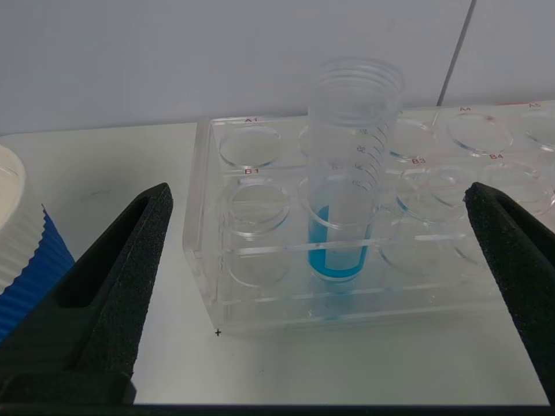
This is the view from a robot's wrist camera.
Distance of the spot at (124, 28) from the lens? In inches, please. Answer in JSON. Answer: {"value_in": 9.8}
What's farther from the viewpoint: the spot at (410, 308) or the spot at (374, 221)? Answer in JSON. Answer: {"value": "spot at (410, 308)"}
What's the range from the camera to the spot at (82, 117)? In inches, please. Answer in JSON. Answer: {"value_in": 11.8}
Which is farther from the spot the photo was taken from, the spot at (5, 192) or the spot at (424, 33)? Answer in JSON. Answer: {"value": "spot at (424, 33)"}
